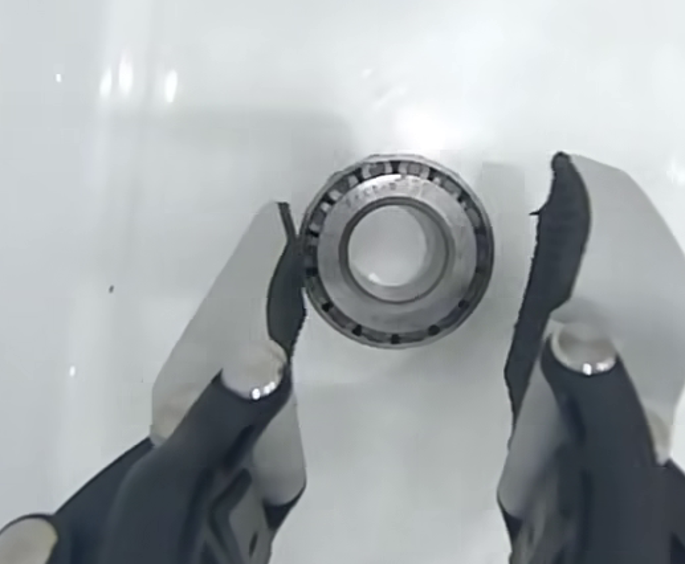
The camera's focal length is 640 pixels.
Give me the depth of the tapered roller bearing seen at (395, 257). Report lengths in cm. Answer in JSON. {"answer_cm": 13}
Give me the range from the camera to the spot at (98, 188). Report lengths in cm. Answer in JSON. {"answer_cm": 14}
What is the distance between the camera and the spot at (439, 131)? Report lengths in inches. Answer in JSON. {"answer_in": 5}
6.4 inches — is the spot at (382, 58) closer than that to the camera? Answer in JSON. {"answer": true}
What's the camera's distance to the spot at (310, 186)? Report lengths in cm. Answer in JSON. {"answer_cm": 14}
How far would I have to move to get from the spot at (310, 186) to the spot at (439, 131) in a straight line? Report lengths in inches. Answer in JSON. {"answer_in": 1}
